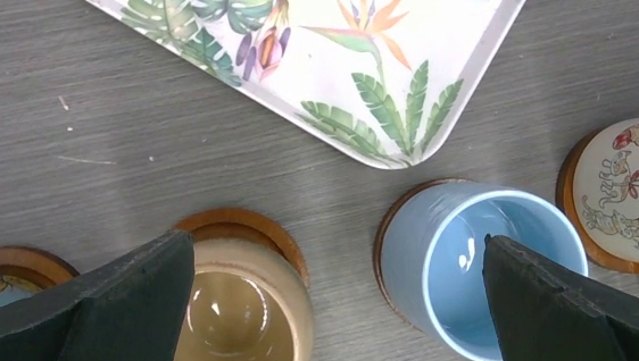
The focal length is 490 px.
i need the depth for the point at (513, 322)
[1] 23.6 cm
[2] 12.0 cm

[2]

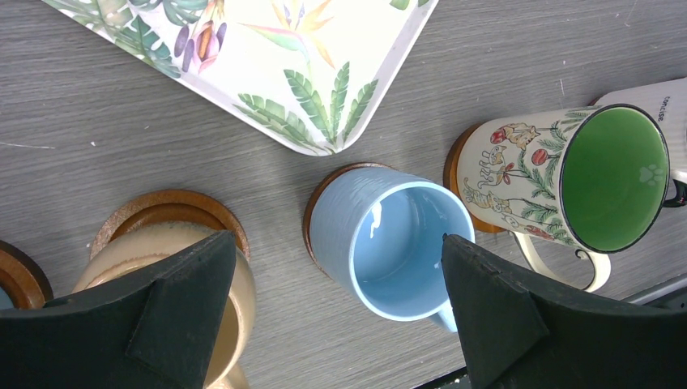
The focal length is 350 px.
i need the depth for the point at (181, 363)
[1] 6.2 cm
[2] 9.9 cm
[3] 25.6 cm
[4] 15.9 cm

[2]

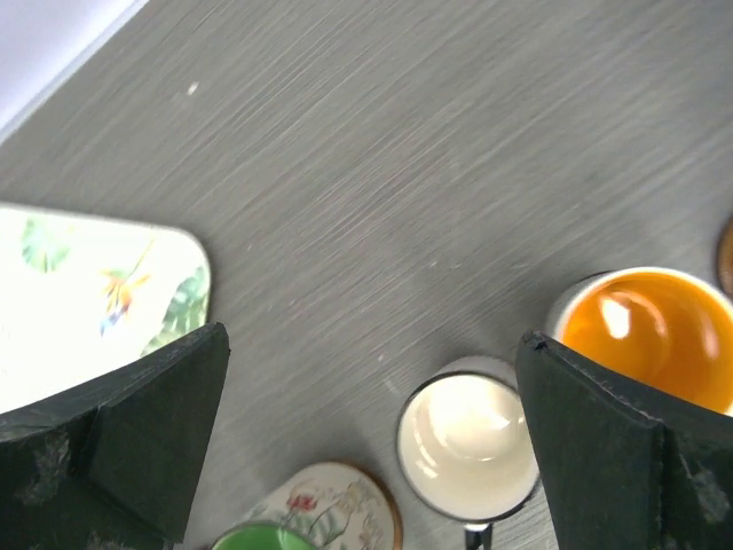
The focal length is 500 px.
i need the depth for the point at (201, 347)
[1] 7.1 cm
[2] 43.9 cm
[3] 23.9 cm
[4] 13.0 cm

[4]

